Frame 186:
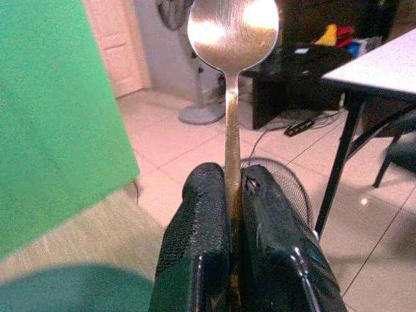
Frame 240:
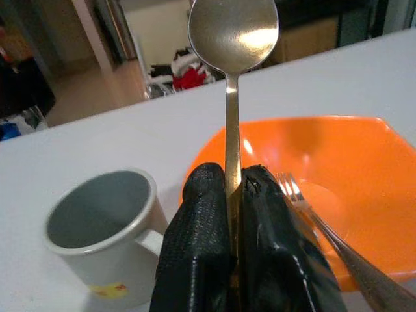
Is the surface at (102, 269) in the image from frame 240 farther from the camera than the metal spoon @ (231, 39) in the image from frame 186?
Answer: yep
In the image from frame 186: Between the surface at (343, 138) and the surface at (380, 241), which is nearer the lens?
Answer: surface at (343, 138)
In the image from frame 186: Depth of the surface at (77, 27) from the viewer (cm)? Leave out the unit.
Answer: 22.1
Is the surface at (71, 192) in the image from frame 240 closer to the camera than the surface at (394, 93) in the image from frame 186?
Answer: yep
